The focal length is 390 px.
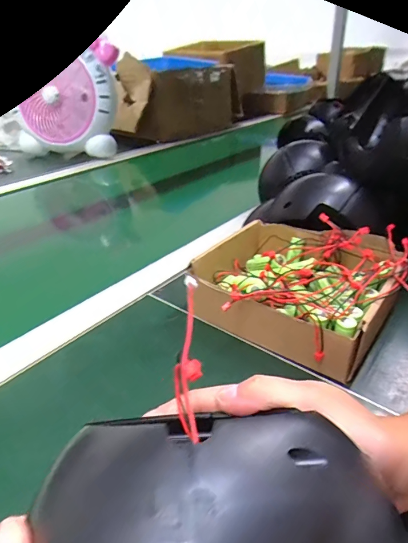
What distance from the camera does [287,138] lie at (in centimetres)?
98.5

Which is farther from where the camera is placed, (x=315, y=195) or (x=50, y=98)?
(x=50, y=98)

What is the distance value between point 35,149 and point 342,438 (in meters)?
0.947

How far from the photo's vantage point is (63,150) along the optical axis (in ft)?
2.916

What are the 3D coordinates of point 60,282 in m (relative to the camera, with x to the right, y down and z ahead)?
(-0.413, 0.031, 1.118)

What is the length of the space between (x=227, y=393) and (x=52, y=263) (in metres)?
0.994

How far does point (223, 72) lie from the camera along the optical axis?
1.153 m

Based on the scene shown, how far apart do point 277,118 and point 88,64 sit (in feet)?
2.117

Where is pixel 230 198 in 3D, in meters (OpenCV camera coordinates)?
(0.080, -0.226, 1.194)

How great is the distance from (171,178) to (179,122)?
0.152 meters

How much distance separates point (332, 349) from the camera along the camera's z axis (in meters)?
0.288

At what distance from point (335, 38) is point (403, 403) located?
168.9 centimetres

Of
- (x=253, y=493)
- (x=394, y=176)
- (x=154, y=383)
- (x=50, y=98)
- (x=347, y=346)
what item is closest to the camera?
(x=253, y=493)

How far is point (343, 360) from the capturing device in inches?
11.33

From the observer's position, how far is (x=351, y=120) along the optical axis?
0.514 metres

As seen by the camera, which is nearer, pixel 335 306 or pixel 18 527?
pixel 18 527

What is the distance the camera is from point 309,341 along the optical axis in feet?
0.967

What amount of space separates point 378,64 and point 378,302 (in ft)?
6.514

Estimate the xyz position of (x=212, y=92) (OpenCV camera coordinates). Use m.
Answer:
(0.024, -0.493, 1.063)

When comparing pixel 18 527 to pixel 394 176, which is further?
pixel 394 176

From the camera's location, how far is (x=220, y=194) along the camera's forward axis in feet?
3.947

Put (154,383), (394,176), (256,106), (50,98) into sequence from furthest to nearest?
1. (256,106)
2. (50,98)
3. (394,176)
4. (154,383)

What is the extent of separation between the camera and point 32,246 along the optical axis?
105.1 cm
